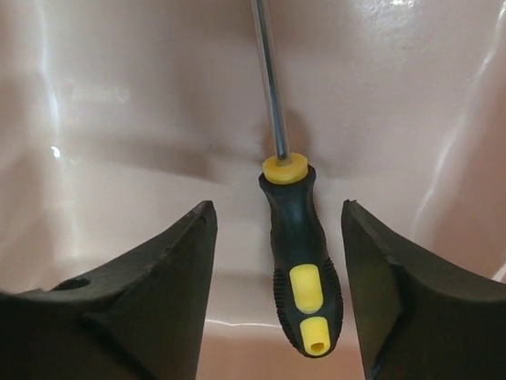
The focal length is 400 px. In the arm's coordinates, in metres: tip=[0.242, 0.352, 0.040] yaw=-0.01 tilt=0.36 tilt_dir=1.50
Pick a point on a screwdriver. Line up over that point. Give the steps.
Screwdriver: at (306, 283)
Spot straight below the gripper: (280, 211)
Offset right in the image ≈ 0.009 m
Offset up in the image ≈ -0.021 m
Image right, in the arm's axes = (cos(yaw), sin(yaw)) = (cos(-0.01), sin(-0.01)) = (1.000, -0.010)
Image up, in the arm's axes = (-sin(yaw), cos(yaw)) = (0.010, 1.000)
Move = offset right × image right + offset up × image up = 0.009 × (1.000, -0.010) + (-0.021) × (0.010, 1.000) = (0.009, -0.021) m
Goal = tip + move = (0.242, 0.352) + (0.009, -0.021) = (0.251, 0.331) m
Distance to move = √(0.009² + (-0.021)²) = 0.023 m
Already lined up (within 0.02 m)? 0.023 ≥ 0.02, so no
